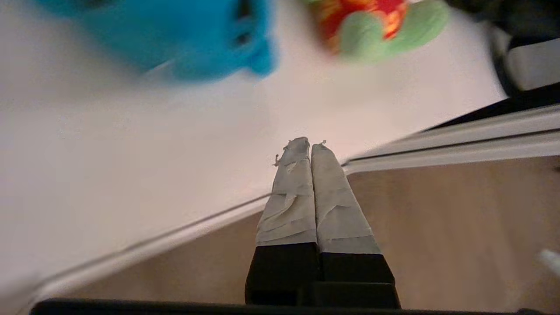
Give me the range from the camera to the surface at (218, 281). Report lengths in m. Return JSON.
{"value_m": 0.742}
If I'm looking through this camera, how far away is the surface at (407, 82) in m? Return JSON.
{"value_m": 0.338}
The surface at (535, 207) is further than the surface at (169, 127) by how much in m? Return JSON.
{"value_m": 1.249}
